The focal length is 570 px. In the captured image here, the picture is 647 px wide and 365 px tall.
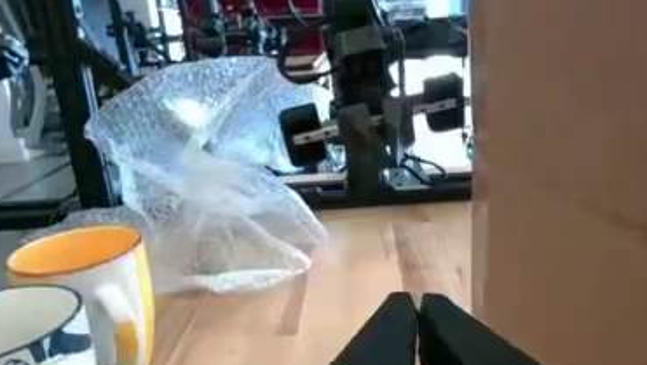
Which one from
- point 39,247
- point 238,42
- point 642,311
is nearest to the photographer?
point 642,311

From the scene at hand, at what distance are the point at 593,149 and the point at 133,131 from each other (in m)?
0.485

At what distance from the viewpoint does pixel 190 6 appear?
8.982 feet

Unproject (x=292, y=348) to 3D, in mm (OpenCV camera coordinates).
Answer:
(-25, 134, 453)

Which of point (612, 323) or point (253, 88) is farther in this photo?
point (253, 88)

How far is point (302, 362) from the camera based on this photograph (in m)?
0.431

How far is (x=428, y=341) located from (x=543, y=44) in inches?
7.01

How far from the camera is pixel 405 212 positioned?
30.20 inches

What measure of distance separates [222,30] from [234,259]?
2.174 meters

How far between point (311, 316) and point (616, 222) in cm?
34.8

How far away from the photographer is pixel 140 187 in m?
0.577

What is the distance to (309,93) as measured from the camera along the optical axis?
2.099 ft

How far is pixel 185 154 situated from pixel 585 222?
17.51 inches

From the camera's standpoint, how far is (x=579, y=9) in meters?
0.201

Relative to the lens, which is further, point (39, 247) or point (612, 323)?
point (39, 247)

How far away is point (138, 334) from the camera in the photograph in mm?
407

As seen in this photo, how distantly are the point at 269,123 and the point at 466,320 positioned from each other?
568 millimetres

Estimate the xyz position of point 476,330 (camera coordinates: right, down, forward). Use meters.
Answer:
(0.024, 0.023, 0.083)

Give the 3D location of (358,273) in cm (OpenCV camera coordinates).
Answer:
(3.8, 9.5, 58.7)

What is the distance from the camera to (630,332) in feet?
0.621

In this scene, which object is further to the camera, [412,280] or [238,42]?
[238,42]

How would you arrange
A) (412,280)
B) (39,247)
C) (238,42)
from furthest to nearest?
(238,42), (412,280), (39,247)

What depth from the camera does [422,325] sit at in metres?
0.090
